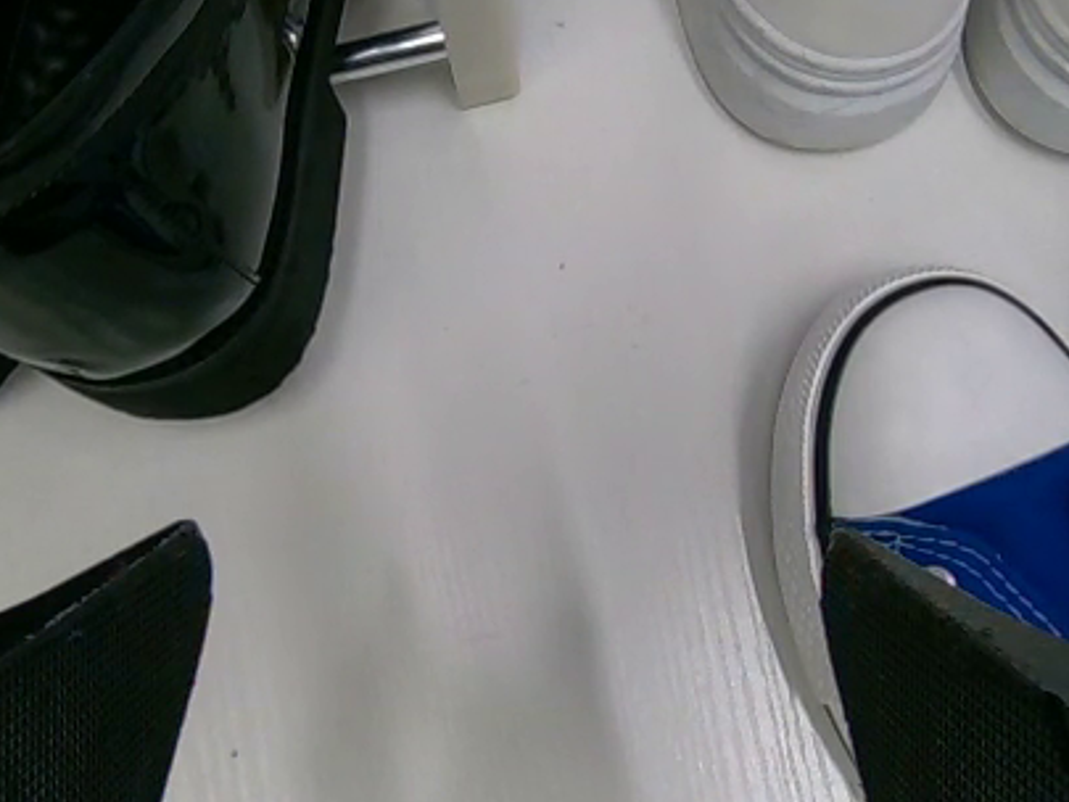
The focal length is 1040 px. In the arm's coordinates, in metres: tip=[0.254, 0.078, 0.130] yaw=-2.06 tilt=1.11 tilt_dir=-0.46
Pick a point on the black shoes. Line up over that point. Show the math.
Black shoes: pixel (77, 146)
Spot straight below the gripper: (540, 610)
Gap right in the picture ≈ -0.071 m
Gap up in the picture ≈ 0.064 m
Picture right, in the arm's axes = (cos(yaw), sin(yaw)) = (cos(-2.06), sin(-2.06)) = (-0.470, -0.883)
Picture up, in the arm's axes = (-sin(yaw), cos(yaw)) = (0.883, -0.470)
Move = gap right × picture right + gap up × picture up = -0.071 × (-0.470, -0.883) + 0.064 × (0.883, -0.470) = (0.090, 0.033) m
Target = tip + move = (0.254, 0.078) + (0.090, 0.033) = (0.344, 0.111) m
Length of the move = √(0.090² + 0.033²) = 0.096 m
Already lined up (within 0.02 m)? 0.096 ≥ 0.02, so no
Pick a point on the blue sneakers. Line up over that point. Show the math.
Blue sneakers: pixel (1051, 542)
Spot straight below the gripper: (540, 610)
Gap right in the picture ≈ 0.113 m
Gap up in the picture ≈ 0.013 m
Picture right, in the arm's axes = (cos(yaw), sin(yaw)) = (cos(-2.06), sin(-2.06)) = (-0.470, -0.883)
Picture up, in the arm's axes = (-sin(yaw), cos(yaw)) = (0.883, -0.470)
Move = gap right × picture right + gap up × picture up = 0.113 × (-0.470, -0.883) + 0.013 × (0.883, -0.470) = (-0.042, -0.106) m
Target = tip + move = (0.254, 0.078) + (-0.042, -0.106) = (0.212, -0.028) m
Length of the move = √((-0.042)² + (-0.106)²) = 0.114 m
Already lined up (within 0.02 m)? 0.114 ≥ 0.02, so no
